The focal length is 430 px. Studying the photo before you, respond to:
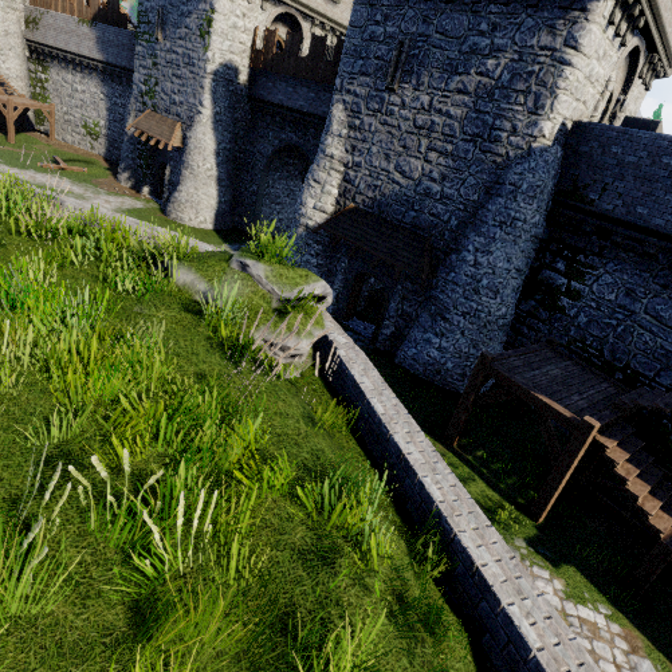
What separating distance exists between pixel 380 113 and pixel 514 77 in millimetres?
5426

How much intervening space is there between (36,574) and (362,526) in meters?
2.50

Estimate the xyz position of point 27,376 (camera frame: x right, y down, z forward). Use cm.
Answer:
(-342, 43, 491)

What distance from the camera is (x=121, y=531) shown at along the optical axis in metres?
3.64

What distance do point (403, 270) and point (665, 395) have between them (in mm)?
9658

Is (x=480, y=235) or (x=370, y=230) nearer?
(x=480, y=235)

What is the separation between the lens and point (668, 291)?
12704 millimetres

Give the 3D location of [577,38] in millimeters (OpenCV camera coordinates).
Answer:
(7152, -8835, 11943)

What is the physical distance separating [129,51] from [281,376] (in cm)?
3674

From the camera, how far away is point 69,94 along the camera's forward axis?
3671cm

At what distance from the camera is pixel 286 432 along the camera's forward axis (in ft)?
17.3

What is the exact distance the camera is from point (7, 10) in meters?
34.5

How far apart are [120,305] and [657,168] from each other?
14627 millimetres

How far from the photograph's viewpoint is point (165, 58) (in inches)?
1049

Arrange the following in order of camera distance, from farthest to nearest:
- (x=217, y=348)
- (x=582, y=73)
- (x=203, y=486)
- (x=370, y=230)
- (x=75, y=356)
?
(x=370, y=230), (x=582, y=73), (x=217, y=348), (x=75, y=356), (x=203, y=486)

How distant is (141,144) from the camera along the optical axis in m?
30.6

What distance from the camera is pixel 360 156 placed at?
17935mm

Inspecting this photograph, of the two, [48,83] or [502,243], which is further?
[48,83]

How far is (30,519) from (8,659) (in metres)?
0.99

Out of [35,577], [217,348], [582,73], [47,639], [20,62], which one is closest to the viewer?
[47,639]

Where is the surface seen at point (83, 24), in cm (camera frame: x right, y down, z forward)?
(-1993, -2467, 3298)

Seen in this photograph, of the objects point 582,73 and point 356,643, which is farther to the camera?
point 582,73

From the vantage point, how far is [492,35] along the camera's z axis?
13460 mm
